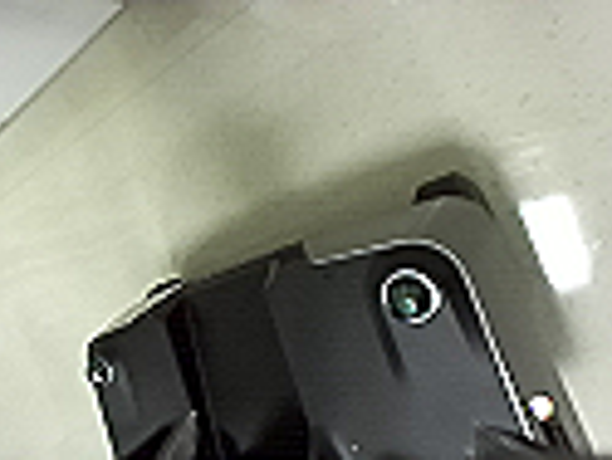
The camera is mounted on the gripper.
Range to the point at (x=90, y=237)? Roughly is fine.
Roughly 109 cm.
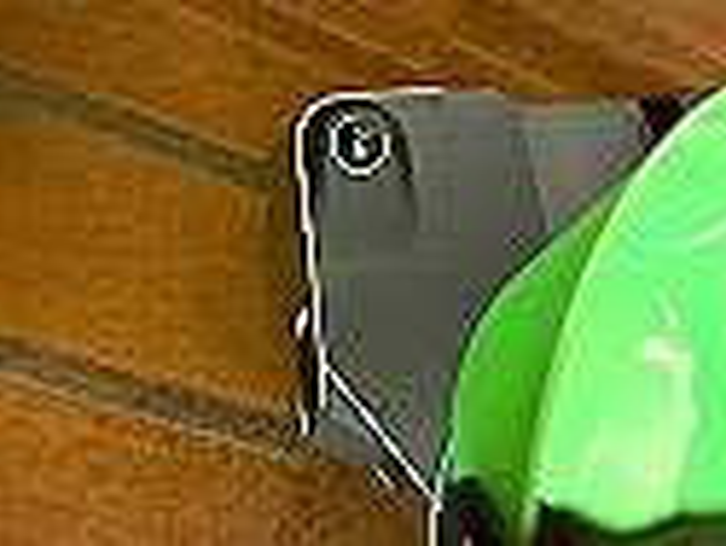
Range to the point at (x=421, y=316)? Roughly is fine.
Roughly 46 cm.
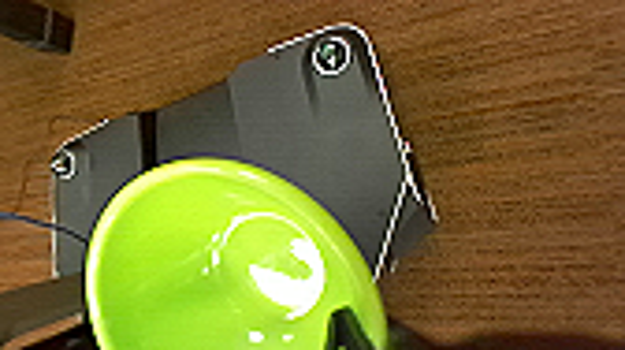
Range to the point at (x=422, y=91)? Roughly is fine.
Roughly 67 cm.
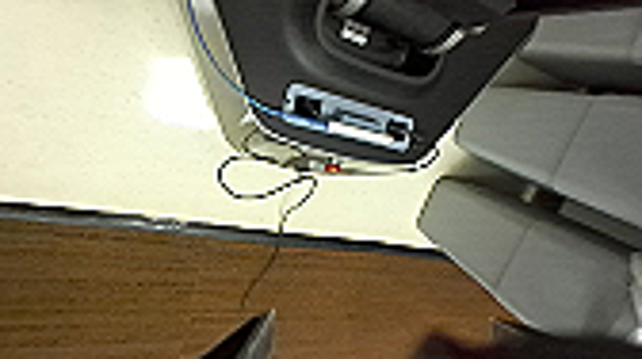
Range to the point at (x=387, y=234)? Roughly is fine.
Roughly 115 cm.
